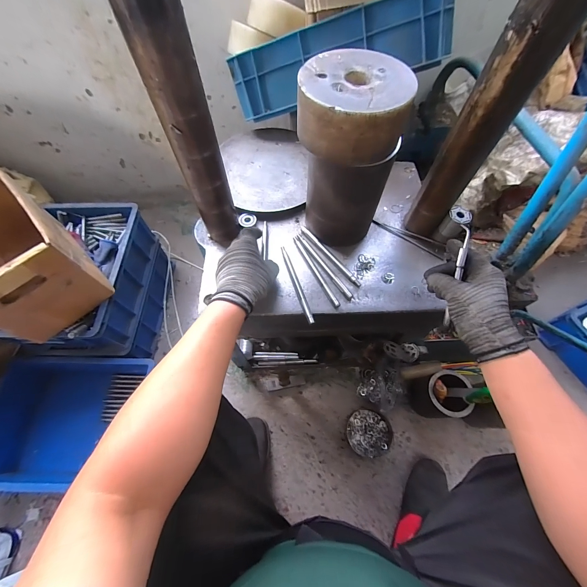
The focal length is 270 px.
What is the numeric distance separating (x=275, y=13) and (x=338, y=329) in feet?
2.475

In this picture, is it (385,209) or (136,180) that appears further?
(136,180)

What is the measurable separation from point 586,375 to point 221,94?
1402mm

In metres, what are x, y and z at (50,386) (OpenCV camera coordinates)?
(-0.717, 0.275, 0.810)

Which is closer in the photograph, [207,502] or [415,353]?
[207,502]

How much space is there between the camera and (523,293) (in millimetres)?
593

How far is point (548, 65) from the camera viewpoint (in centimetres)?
29.6

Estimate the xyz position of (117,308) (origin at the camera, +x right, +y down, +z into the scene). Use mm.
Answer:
(-451, 37, 700)

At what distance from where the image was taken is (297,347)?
0.833 m

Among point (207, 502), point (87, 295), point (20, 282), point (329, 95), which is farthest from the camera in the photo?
point (87, 295)

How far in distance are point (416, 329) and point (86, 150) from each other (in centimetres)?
124.7

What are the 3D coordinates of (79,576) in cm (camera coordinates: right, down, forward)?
(-15.5, 20.5, 19.9)

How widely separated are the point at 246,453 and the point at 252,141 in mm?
644

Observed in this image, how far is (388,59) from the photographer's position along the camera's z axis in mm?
360

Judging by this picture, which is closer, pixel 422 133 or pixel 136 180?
pixel 422 133

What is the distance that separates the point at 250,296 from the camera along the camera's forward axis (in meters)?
0.396

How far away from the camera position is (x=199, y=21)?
71.0 cm

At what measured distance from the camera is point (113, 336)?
704mm

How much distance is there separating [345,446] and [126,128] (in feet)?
4.051

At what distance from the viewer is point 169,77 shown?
29.7cm

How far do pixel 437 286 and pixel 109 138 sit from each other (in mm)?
1147

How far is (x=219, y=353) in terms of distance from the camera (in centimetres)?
35.3

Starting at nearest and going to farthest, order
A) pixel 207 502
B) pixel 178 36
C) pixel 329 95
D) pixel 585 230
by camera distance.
pixel 178 36
pixel 329 95
pixel 207 502
pixel 585 230
